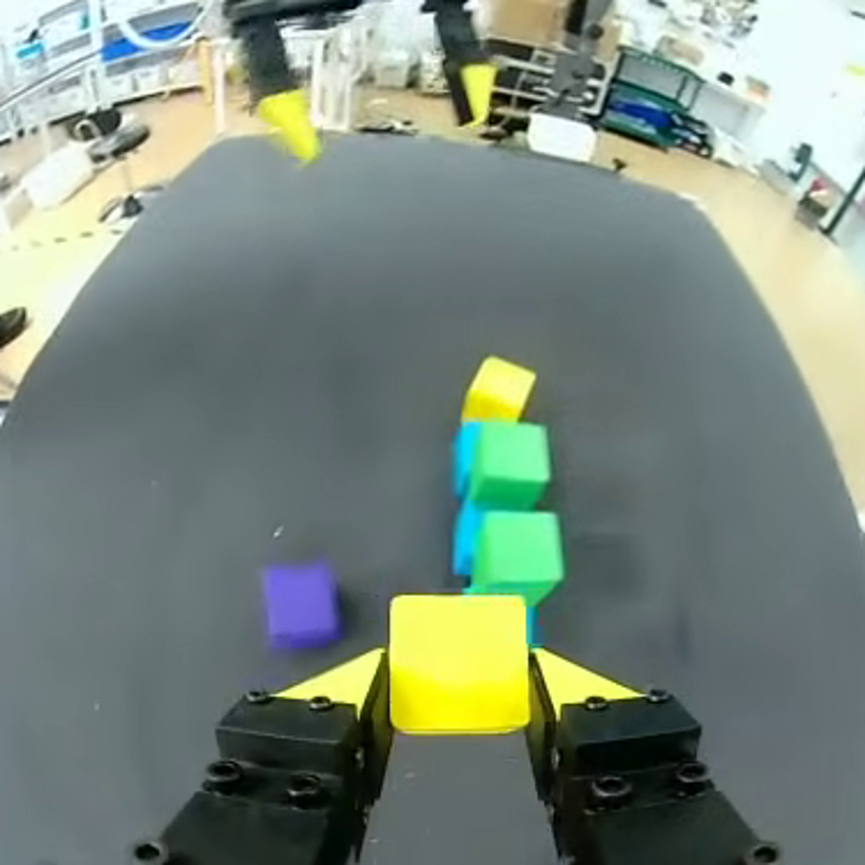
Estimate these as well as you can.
The breadth of the yellow cube is about 0.03 m.
Weighing the yellow cube against the green cubes for camera distance, the nearer is the yellow cube.
Measured in 3D, the distance from the yellow cube at pixel (x=462, y=663) to the green cubes at pixel (x=515, y=550) is 0.10 m.
